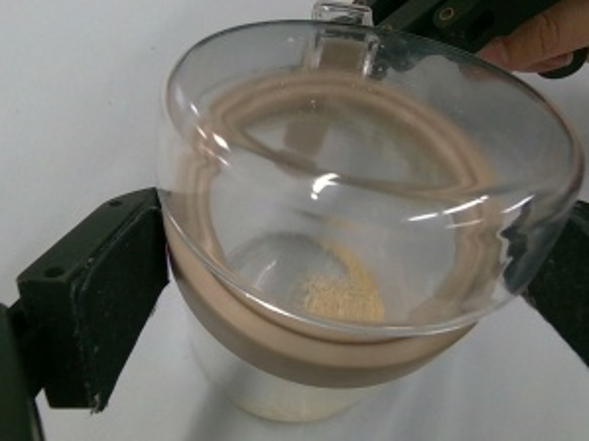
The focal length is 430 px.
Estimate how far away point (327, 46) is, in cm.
10.0
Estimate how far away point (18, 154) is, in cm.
19.8
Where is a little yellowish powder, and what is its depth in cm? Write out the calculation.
Position in the image: (341, 298)
Edges: (342, 320), (347, 251)
Span in the image = sqrt((347 - 342)^2 + (320 - 251)^2) = 69 px
Physical span: about 1.2 cm
Distance from the camera = focal length * physical span / span in the image = 430 * 1.2 / 69 = 7.5 cm
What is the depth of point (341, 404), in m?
0.153
